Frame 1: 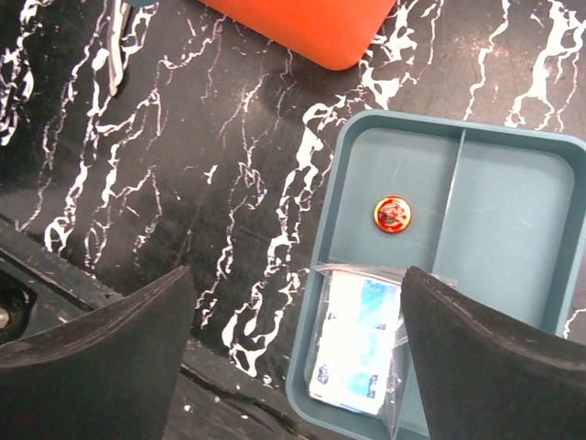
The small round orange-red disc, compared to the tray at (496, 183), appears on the left side in the image.
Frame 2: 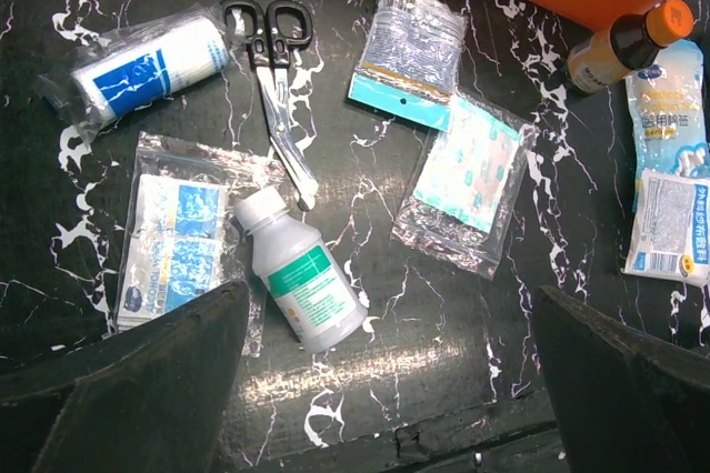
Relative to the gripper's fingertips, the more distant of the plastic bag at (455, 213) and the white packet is the white packet.
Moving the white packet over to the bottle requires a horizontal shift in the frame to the left.
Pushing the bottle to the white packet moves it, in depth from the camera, farther
